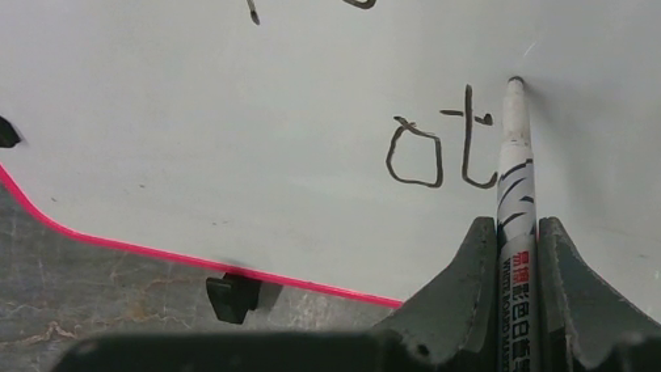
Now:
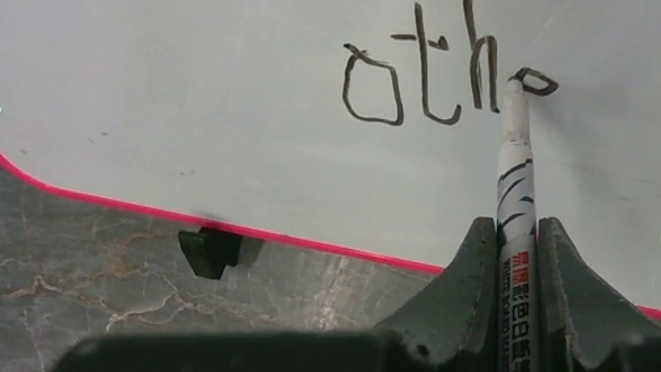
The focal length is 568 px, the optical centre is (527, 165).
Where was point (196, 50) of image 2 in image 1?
[248, 116]
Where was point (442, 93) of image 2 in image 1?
[482, 161]
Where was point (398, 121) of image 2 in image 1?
[436, 183]
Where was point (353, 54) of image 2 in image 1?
[402, 125]
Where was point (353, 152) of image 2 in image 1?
[390, 208]
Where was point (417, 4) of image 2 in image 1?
[468, 86]
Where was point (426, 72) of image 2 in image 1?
[469, 143]
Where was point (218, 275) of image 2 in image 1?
[240, 320]
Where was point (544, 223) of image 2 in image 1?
on the gripper
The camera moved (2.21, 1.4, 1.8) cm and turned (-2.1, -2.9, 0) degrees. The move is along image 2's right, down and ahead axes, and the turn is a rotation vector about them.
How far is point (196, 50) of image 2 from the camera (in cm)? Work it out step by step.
Same point in image 1: (248, 116)
Lens distortion: small
Corrected for the turn = (248, 116) rotated by (2.1, 2.9, 0) degrees = (282, 96)
Parallax in x = 282 − 196 = 86 px
Pixels from centre = 282 − 527 = -245 px
Depth = (focal length × move right − pixels from centre × move ahead) / parallax = (568 × 2.21 − (-245) × 1.8) / 86 = (1255.28 − (-441)) / 86 = 1696.28 / 86 = 19.7 cm
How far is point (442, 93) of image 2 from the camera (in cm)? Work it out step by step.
Same point in image 1: (482, 161)
Lens distortion: small
Corrected for the turn = (482, 161) rotated by (2.1, 2.9, 0) degrees = (511, 140)
Parallax in x = 511 − 442 = 69 px
Pixels from centre = 511 − 527 = -16 px
Depth = (focal length × move right − pixels from centre × move ahead) / parallax = (568 × 2.21 − (-16) × 1.8) / 69 = (1255.28 − (-28.8)) / 69 = 1284.08 / 69 = 18.6 cm
